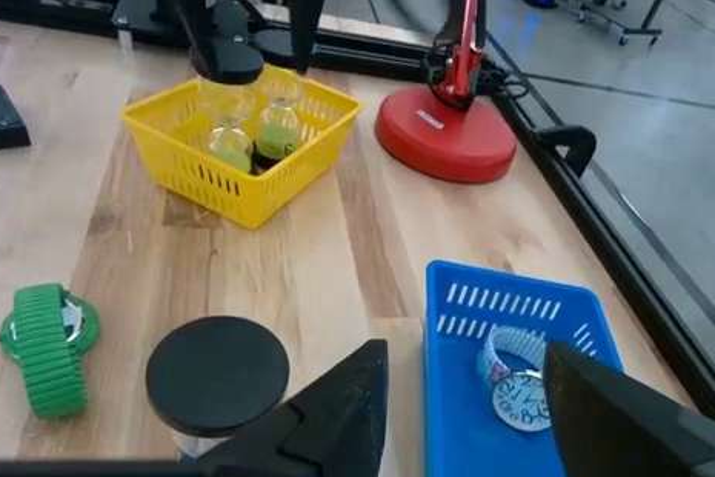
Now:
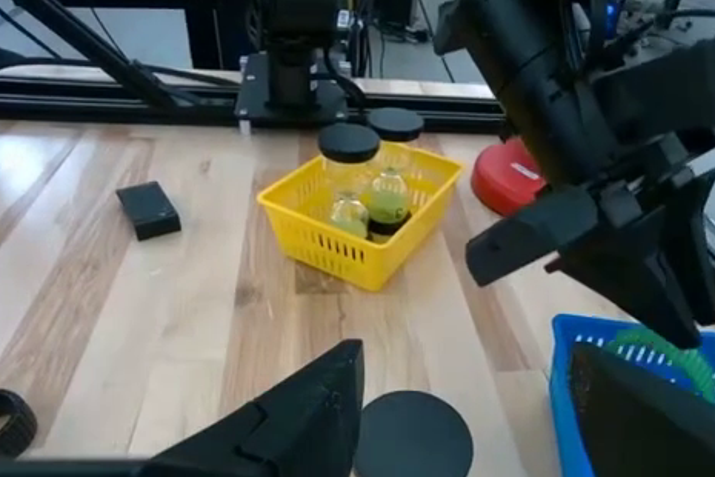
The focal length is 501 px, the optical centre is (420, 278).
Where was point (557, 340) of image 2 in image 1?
[429, 287]
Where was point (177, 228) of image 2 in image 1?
[26, 142]
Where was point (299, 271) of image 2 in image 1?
[170, 202]
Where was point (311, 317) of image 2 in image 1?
[177, 251]
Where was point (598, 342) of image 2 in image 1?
[474, 291]
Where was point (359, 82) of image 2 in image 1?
[266, 7]
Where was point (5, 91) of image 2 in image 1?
out of view
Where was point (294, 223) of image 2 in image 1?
[161, 147]
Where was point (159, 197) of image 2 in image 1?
[1, 104]
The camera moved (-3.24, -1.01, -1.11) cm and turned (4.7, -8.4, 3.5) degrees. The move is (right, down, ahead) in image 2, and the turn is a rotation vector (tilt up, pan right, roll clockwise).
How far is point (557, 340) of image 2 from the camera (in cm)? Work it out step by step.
In image 1: (429, 287)
Lens distortion: small
Without the rotation = (429, 287) rotated by (-4.7, 8.4, -3.5) degrees = (505, 326)
Parallax in x = 505 − 557 = -52 px
Pixels from centre = 505 − 420 = 85 px
Depth = (focal length × move right − pixels from centre × move ahead) ÷ parallax = (501 × (-3.24) − 85 × (-1.11)) ÷ (-52) = (-1623.24 − (-94.35)) ÷ (-52) = -1528.89 ÷ (-52) = 29.4 cm
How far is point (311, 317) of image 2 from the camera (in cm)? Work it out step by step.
In image 1: (177, 251)
Lens distortion: small
Without the rotation = (177, 251) rotated by (-4.7, 8.4, -3.5) degrees = (262, 304)
Parallax in x = 262 − 311 = -49 px
Pixels from centre = 262 − 420 = -158 px
Depth = (focal length × move right − pixels from centre × move ahead) ÷ parallax = (501 × (-3.24) − (-158) × (-1.11)) ÷ (-49) = (-1623.24 − 175.38) ÷ (-49) = -1798.62 ÷ (-49) = 36.7 cm
